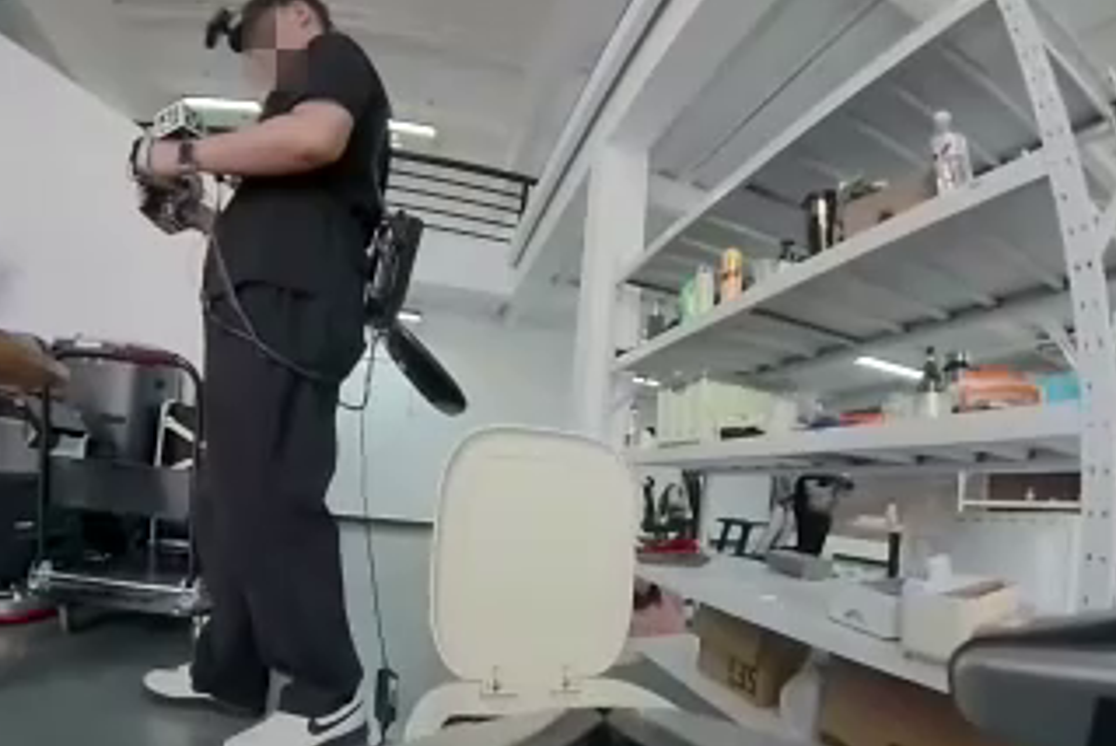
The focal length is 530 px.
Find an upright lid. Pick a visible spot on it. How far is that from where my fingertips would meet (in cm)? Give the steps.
Where the fingertips would meet: pixel (631, 687), depth ≈ 11.0 cm
Upright lid: pixel (530, 562), depth ≈ 46.1 cm
Ahead = object depth - fingertip depth = 46.1 - 11.0 = 35.1 cm
Right of the fingertips ≈ -6.6 cm
Down from the fingertips ≈ 5.1 cm
Total distance = sqrt(ahead^2 + right^2 + down^2) = sqrt(35.1^2 + (-6.6)^2 + 5.1^2) = 36.1 cm
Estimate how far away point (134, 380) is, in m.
1.784
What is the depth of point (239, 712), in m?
0.955
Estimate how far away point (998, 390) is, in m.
0.773
